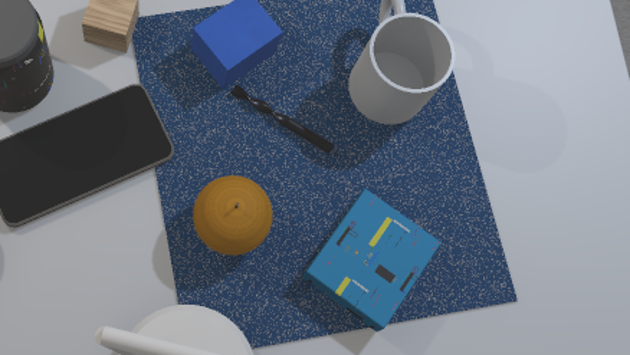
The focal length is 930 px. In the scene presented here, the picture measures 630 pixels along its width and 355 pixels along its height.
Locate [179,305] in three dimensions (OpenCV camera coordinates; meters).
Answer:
(-0.109, 0.103, 0.747)

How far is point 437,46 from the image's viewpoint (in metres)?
0.79

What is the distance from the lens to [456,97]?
85.2 cm

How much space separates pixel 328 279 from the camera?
0.76 meters

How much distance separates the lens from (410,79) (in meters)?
0.84

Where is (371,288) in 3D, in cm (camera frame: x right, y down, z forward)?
(4.4, 8.8, 76.5)

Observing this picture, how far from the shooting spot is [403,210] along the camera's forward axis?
816 millimetres

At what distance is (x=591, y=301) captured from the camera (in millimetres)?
826

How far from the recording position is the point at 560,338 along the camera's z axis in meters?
0.81

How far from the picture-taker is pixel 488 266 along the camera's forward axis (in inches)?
32.12

